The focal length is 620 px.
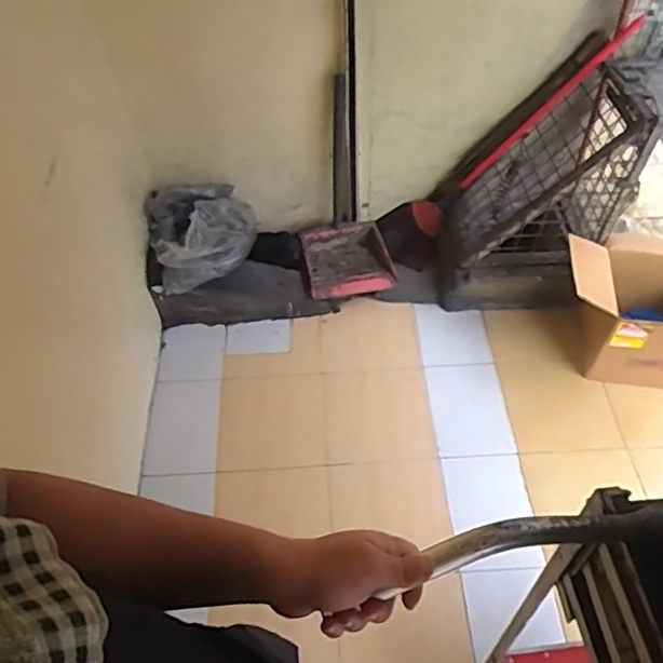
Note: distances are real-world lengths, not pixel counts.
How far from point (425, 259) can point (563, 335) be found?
1.718 ft

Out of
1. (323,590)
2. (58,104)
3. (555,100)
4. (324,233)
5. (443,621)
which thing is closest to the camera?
(323,590)

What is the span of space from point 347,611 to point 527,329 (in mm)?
1481

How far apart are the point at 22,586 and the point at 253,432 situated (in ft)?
4.80

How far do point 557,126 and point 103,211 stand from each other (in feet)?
4.13

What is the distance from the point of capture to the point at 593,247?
1672 mm

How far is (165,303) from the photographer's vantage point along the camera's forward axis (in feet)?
5.87

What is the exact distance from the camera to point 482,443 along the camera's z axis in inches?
66.93

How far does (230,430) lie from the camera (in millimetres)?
1689

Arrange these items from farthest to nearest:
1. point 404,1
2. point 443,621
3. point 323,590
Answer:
1. point 404,1
2. point 443,621
3. point 323,590

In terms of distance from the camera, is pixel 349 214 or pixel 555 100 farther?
pixel 349 214

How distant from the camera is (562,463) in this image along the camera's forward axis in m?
1.66

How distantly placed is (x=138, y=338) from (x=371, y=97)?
942 mm

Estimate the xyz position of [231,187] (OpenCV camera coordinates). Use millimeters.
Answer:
(-297, -428, 1840)

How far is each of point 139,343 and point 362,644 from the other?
921 mm

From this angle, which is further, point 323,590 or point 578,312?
point 578,312

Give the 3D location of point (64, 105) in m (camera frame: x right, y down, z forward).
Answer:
(-0.514, -0.435, 1.193)

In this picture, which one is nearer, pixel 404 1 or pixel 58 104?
pixel 58 104

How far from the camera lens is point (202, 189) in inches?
70.62

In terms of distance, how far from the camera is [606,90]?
5.476 feet

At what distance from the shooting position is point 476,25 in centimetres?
167.1

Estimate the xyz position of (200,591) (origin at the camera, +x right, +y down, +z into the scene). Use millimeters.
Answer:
(-106, 209, 499)

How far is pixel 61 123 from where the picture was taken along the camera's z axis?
1.18 meters
